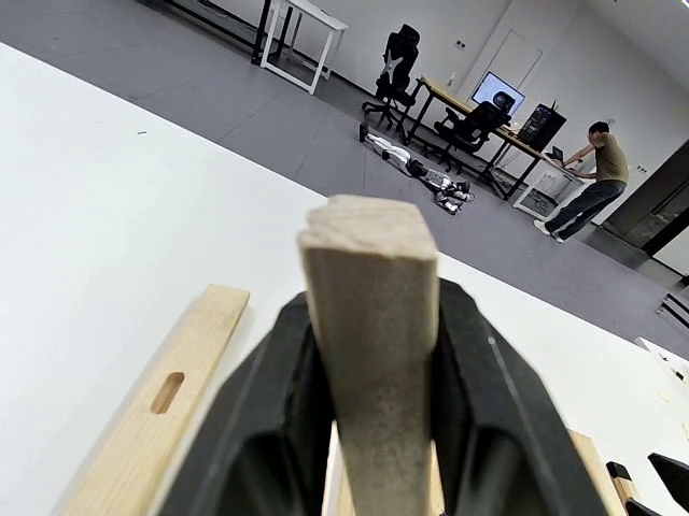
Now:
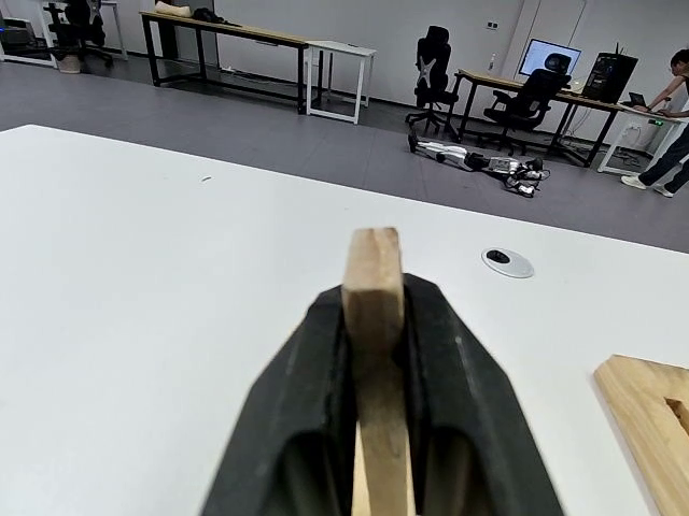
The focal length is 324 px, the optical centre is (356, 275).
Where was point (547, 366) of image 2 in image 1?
hidden
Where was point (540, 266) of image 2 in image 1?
hidden
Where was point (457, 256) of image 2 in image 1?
hidden
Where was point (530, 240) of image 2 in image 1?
hidden
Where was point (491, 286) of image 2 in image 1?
hidden
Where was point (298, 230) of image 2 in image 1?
[219, 201]
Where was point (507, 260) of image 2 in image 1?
hidden
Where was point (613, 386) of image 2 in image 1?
hidden
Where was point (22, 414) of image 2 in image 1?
out of view
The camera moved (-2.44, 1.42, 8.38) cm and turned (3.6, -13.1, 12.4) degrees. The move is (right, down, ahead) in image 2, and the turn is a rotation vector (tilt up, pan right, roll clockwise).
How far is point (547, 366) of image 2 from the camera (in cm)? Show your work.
Match in image 1: hidden, so can't triangulate
Depth by eye ≈ 27.8 cm
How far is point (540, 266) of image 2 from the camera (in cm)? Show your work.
Match in image 1: hidden, so can't triangulate
Depth by eye ≈ 40.9 cm
